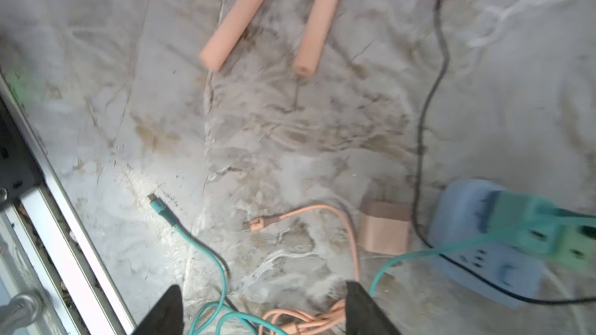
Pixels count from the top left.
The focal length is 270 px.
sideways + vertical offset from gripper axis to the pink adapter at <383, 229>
11.0 cm to the right; 9.3 cm down
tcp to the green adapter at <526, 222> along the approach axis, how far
approx. 10.5 cm
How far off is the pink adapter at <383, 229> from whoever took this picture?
approx. 25.6 cm
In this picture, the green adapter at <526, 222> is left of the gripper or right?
right
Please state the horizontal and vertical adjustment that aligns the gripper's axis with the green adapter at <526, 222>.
20.6 cm to the right; 5.9 cm down
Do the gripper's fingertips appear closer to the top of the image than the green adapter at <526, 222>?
no
